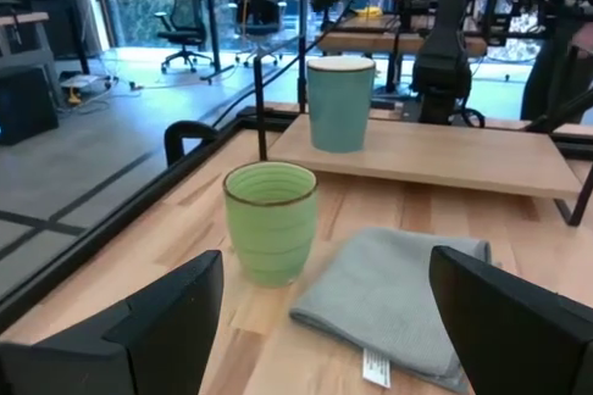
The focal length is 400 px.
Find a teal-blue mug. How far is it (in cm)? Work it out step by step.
Position in the image: (342, 74)
Opposite edges: (309, 104), (370, 104)
Size in pixels = 370 - 309 = 61 px
True size ≈ 8.3 cm
Distance from the camera = focal length × true size / size in pixels = 400 × 8.3 / 61 = 54.4 cm
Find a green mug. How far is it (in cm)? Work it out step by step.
Position in the image: (269, 187)
Opposite edges: (270, 161), (270, 285)
Size in pixels = 285 - 161 = 124 px
True size ≈ 12.1 cm
Distance from the camera = focal length × true size / size in pixels = 400 × 12.1 / 124 = 39.0 cm
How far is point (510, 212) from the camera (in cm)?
50.5
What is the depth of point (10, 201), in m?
2.250
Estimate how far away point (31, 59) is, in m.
3.195
